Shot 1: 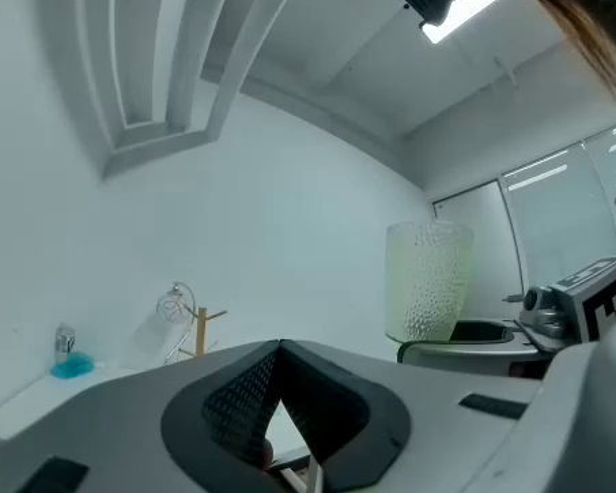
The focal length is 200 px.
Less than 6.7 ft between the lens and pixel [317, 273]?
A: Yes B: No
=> A
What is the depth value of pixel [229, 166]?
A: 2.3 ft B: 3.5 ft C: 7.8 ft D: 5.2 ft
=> B
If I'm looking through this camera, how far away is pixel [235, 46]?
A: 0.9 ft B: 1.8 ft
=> B
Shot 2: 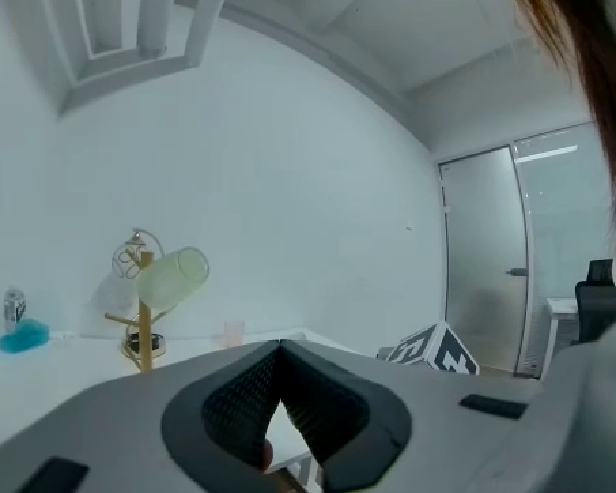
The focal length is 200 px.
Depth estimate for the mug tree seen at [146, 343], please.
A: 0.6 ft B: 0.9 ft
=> B
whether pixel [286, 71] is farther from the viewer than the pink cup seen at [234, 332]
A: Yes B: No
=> A
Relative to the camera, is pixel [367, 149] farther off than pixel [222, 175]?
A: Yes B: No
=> A
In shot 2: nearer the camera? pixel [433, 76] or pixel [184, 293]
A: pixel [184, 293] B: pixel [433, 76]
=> A
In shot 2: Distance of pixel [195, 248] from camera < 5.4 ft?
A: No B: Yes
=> B
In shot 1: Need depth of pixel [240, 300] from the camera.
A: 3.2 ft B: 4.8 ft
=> A
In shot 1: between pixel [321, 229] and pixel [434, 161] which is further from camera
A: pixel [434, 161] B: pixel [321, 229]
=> A
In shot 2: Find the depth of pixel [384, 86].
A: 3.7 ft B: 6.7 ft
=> B
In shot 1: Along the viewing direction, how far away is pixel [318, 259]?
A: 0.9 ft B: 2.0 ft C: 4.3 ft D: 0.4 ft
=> C
